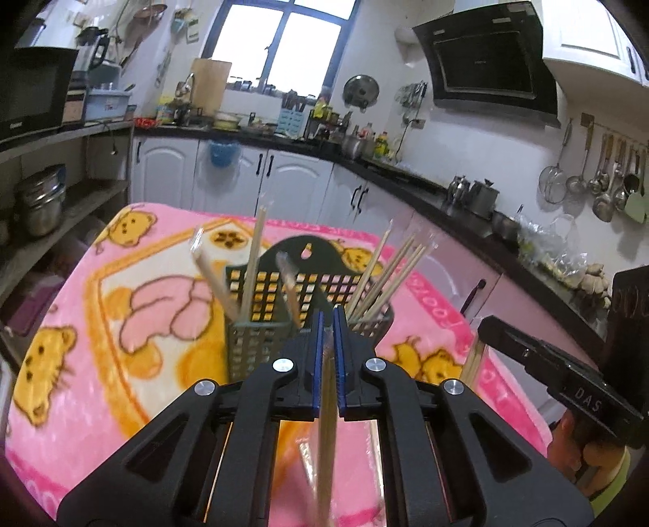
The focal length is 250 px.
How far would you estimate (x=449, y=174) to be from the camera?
1.28m

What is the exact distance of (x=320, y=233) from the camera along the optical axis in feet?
2.32

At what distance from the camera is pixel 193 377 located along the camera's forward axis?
0.24m

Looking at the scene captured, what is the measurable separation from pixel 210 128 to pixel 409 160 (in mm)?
1350

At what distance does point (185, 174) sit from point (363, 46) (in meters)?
1.76

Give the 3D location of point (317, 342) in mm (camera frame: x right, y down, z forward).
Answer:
(-3, 33, 93)

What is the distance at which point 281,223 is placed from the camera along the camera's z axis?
69.6 centimetres

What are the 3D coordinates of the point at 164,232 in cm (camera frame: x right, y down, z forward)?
(-35.8, -5.6, 47.9)

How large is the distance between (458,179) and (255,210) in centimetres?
116.0

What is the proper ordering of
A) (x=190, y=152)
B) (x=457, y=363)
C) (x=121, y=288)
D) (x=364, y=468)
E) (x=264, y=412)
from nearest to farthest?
(x=264, y=412) < (x=364, y=468) < (x=121, y=288) < (x=457, y=363) < (x=190, y=152)

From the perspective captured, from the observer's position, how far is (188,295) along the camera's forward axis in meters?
0.35

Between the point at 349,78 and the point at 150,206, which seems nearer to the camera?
the point at 150,206

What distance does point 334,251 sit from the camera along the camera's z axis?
0.28 m

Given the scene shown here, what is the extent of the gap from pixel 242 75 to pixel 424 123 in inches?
56.88

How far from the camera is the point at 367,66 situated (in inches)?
64.19

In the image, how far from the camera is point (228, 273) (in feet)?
0.81

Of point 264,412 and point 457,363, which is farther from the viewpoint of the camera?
point 457,363
